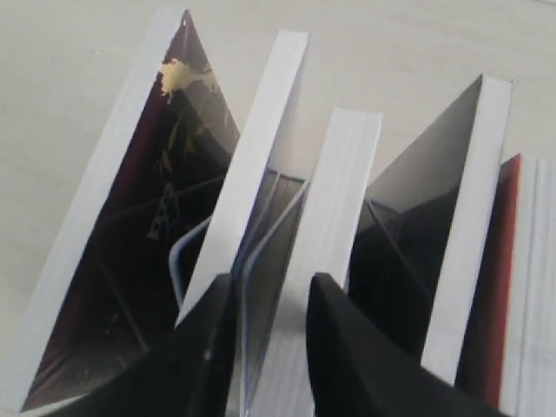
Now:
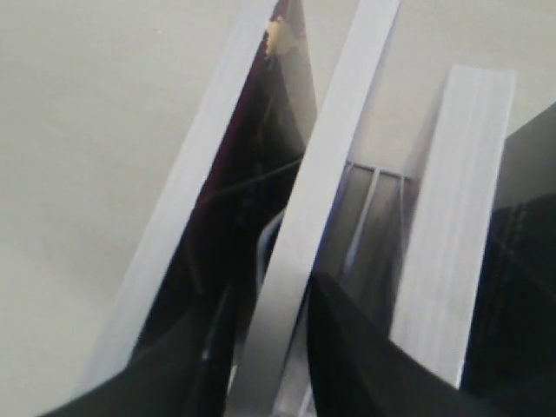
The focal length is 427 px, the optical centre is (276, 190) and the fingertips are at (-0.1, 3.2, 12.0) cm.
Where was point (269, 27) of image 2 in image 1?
[163, 68]
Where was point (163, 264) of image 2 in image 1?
[72, 269]
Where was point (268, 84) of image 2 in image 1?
[169, 116]
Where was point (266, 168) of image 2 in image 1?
[177, 187]
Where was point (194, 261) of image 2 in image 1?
[108, 271]
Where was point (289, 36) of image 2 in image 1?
[190, 72]
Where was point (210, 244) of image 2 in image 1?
[122, 255]
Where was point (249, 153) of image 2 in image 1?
[157, 174]
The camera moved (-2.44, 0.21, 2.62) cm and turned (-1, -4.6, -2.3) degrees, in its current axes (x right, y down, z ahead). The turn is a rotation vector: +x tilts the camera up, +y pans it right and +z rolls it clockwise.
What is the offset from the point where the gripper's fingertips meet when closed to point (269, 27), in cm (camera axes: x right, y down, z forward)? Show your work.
Same point in image 1: (163, 68)
Lens distortion: small
With the camera's turn undone = (163, 68) rotated by (1, 4.6, 2.3) degrees = (204, 58)
Shift in x = 204 − 269 = -65 px
Pixels from centre = 204 − 276 = -72 px
Depth = (focal length × move right − pixels from centre × move ahead) / shift = (427 × (-2.44) − (-72) × 2.62) / (-65) = (-1041.88 − (-188.64)) / (-65) = -853.24 / (-65) = 13.1 cm
Right of the camera = (x − centre x) × depth / focal length = (269 − 276) × 13.1 / 427 = -0.2 cm
Down from the camera = (y − centre y) × depth / focal length = (27 − 190) × 13.1 / 427 = -5.0 cm
From the fingertips = (right, down, depth) − fingertips = (-0.2, -5.0, 13.1) − (-0.1, 3.2, 12.0) = (-0.1, -8.2, 1.1) cm
Between the fingers? no
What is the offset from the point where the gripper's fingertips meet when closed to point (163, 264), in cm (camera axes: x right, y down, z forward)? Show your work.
Same point in image 1: (72, 269)
Lens distortion: small
With the camera's turn undone = (72, 269) rotated by (1, 4.6, 2.3) degrees = (110, 251)
Shift in x = 110 − 163 = -53 px
Pixels from centre = 110 − 276 = -166 px
Depth = (focal length × move right − pixels from centre × move ahead) / shift = (427 × (-2.44) − (-166) × 2.62) / (-53) = (-1041.88 − (-434.92)) / (-53) = -606.96 / (-53) = 11.5 cm
Right of the camera = (x − centre x) × depth / focal length = (163 − 276) × 11.5 / 427 = -3.0 cm
Down from the camera = (y − centre y) × depth / focal length = (264 − 190) × 11.5 / 427 = 2.0 cm
From the fingertips = (right, down, depth) − fingertips = (-3.0, 2.0, 11.5) − (-0.1, 3.2, 12.0) = (-2.9, -1.2, -0.5) cm
Between the fingers? maybe
